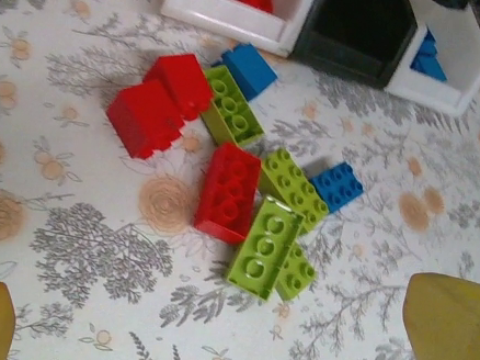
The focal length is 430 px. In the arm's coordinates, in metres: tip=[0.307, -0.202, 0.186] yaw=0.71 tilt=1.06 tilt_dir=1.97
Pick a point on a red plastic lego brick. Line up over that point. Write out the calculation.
Red plastic lego brick: pixel (224, 213)
Going straight down, the gripper lands at: (54, 354)
Error right in the picture ≈ 0.091 m
Error up in the picture ≈ 0.085 m
Picture right, in the arm's axes = (cos(yaw), sin(yaw)) = (cos(0.71), sin(0.71)) = (0.758, 0.652)
Picture up, in the arm's axes = (-sin(yaw), cos(yaw)) = (-0.652, 0.758)
Move = error right × picture right + error up × picture up = 0.091 × (0.758, 0.652) + 0.085 × (-0.652, 0.758) = (0.014, 0.124) m
New position = tip + move = (0.307, -0.202) + (0.014, 0.124) = (0.321, -0.078) m
Distance to move = √(0.014² + 0.124²) = 0.125 m
Lined up already (within 0.02 m)? 0.125 ≥ 0.02, so no
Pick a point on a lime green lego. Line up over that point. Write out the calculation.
Lime green lego: pixel (231, 121)
Going straight down, the gripper lands at: (54, 354)
Error right in the picture ≈ 0.099 m
Error up in the picture ≈ 0.159 m
Picture right, in the arm's axes = (cos(yaw), sin(yaw)) = (cos(0.71), sin(0.71)) = (0.758, 0.652)
Picture up, in the arm's axes = (-sin(yaw), cos(yaw)) = (-0.652, 0.758)
Move = error right × picture right + error up × picture up = 0.099 × (0.758, 0.652) + 0.159 × (-0.652, 0.758) = (-0.029, 0.185) m
New position = tip + move = (0.307, -0.202) + (-0.029, 0.185) = (0.278, -0.017) m
Distance to move = √((-0.029)² + 0.185²) = 0.187 m
Lined up already (within 0.02 m)? 0.187 ≥ 0.02, so no
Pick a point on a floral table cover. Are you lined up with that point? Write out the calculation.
Floral table cover: pixel (2, 19)
Going straight down, the gripper lands at: (54, 354)
Error right in the picture ≈ -0.069 m
Error up in the picture ≈ 0.203 m
Picture right, in the arm's axes = (cos(yaw), sin(yaw)) = (cos(0.71), sin(0.71)) = (0.758, 0.652)
Picture up, in the arm's axes = (-sin(yaw), cos(yaw)) = (-0.652, 0.758)
Move = error right × picture right + error up × picture up = -0.069 × (0.758, 0.652) + 0.203 × (-0.652, 0.758) = (-0.185, 0.109) m
New position = tip + move = (0.307, -0.202) + (-0.185, 0.109) = (0.122, -0.093) m
Distance to move = √((-0.185)² + 0.109²) = 0.215 m
Lined up (within 0.02 m)? 0.215 ≥ 0.02, so no
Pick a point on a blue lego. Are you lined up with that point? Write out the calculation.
Blue lego: pixel (339, 187)
Going straight down, the gripper lands at: (54, 354)
Error right in the picture ≈ 0.202 m
Error up in the picture ≈ 0.127 m
Picture right, in the arm's axes = (cos(yaw), sin(yaw)) = (cos(0.71), sin(0.71)) = (0.758, 0.652)
Picture up, in the arm's axes = (-sin(yaw), cos(yaw)) = (-0.652, 0.758)
Move = error right × picture right + error up × picture up = 0.202 × (0.758, 0.652) + 0.127 × (-0.652, 0.758) = (0.070, 0.228) m
New position = tip + move = (0.307, -0.202) + (0.070, 0.228) = (0.377, 0.026) m
Distance to move = √(0.070² + 0.228²) = 0.239 m
Lined up (within 0.02 m)? 0.239 ≥ 0.02, so no
